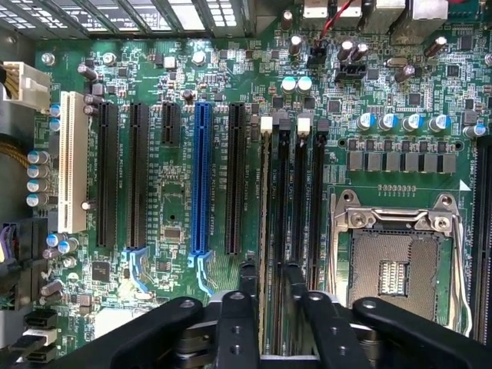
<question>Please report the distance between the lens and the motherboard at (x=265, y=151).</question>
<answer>Approximately 17.5 centimetres.</answer>
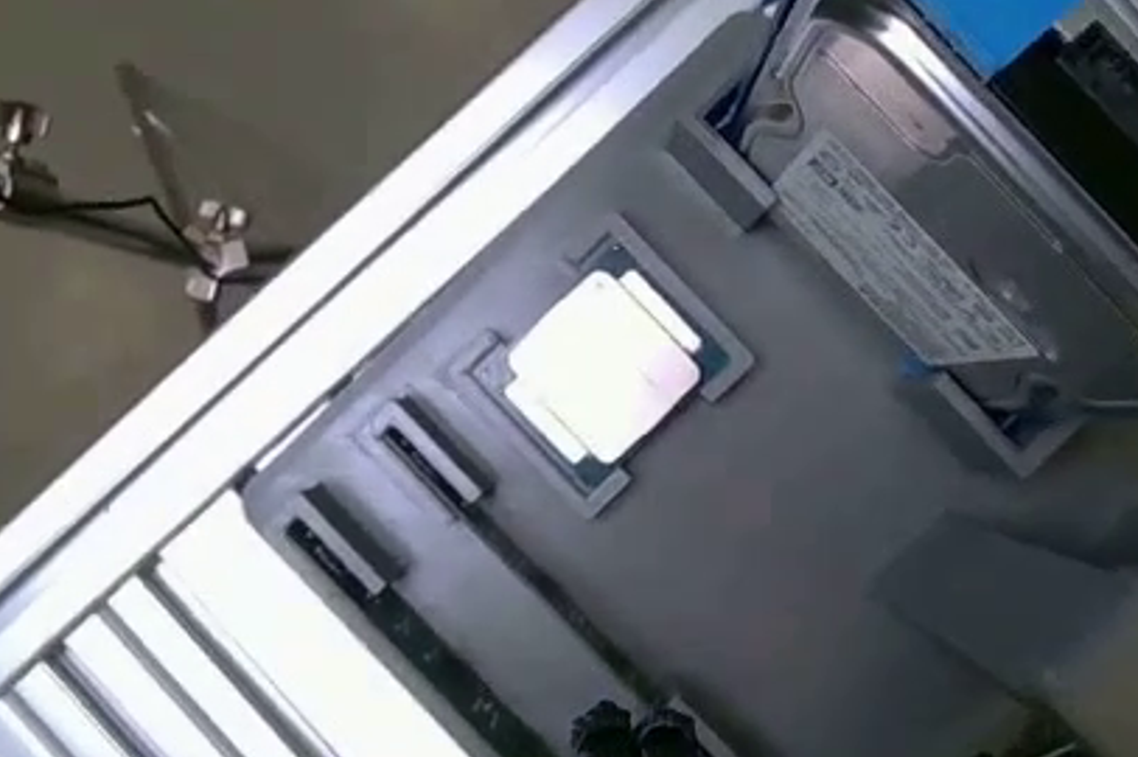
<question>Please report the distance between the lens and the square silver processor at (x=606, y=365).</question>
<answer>Approximately 29.8 centimetres.</answer>
